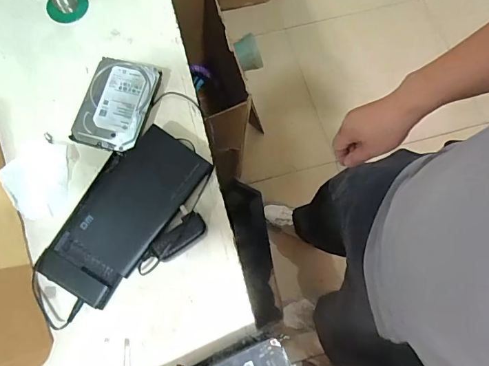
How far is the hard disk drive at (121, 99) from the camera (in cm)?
58.9
